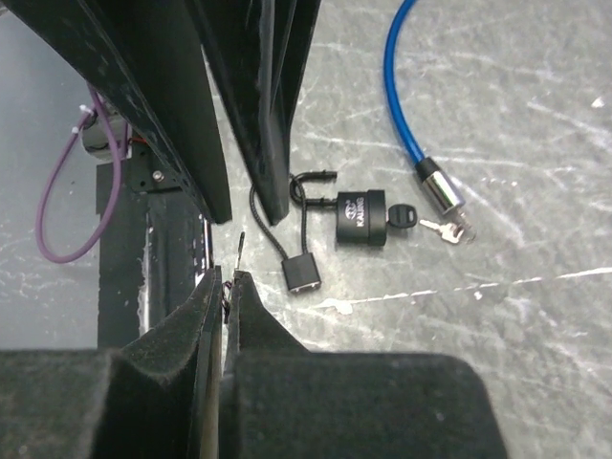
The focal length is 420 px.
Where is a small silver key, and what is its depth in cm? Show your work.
Position in the image: (450, 231)
Edges: (419, 220), (461, 236)
Size in pixels = sqrt((461 - 419)^2 + (236 - 220)^2) = 45 px
True size ≈ 4.3 cm
Depth = focal length * true size / size in pixels = 420 * 4.3 / 45 = 40.1 cm
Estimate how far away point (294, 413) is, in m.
0.030
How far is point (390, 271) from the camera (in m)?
0.415
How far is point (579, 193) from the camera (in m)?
0.415
